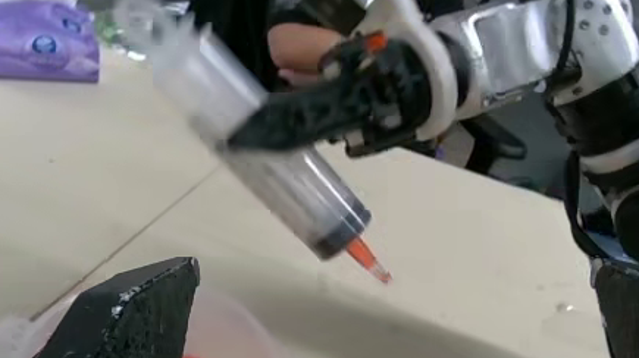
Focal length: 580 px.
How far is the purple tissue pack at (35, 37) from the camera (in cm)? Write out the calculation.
Actual span ≈ 8.1 cm
Edge pixels: (35, 79), (36, 1)
Span in pixels = √((36 − 35)² + (79 − 1)²) = 78 px
Depth = focal length × actual span ÷ span in pixels = 580 × 8.1 ÷ 78 = 60.2 cm
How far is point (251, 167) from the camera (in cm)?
29.8
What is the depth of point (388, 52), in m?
0.296
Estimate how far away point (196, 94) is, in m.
0.269
